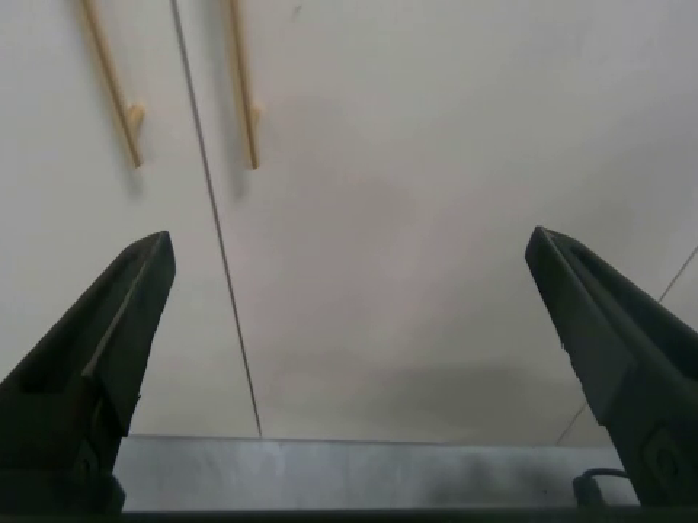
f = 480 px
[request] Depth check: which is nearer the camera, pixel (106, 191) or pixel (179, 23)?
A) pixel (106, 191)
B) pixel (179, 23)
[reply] B
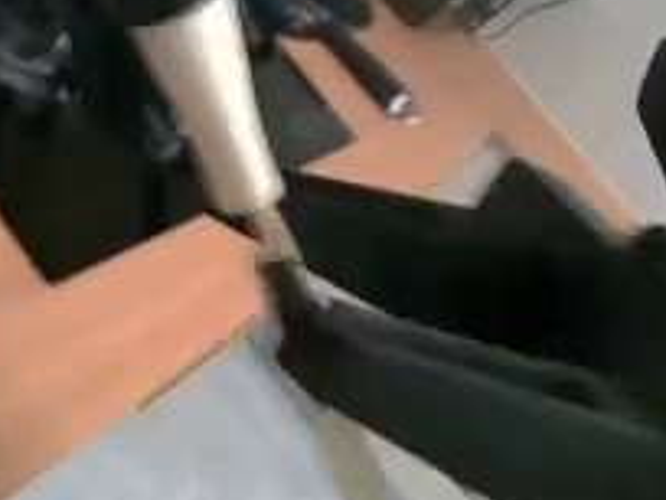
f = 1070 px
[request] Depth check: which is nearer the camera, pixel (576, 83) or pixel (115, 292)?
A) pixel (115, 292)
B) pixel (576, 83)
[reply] A
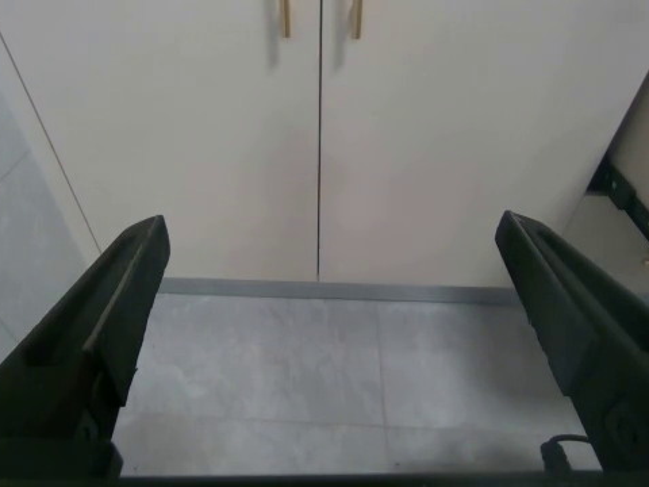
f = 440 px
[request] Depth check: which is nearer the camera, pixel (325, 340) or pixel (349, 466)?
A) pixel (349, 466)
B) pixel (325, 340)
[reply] A
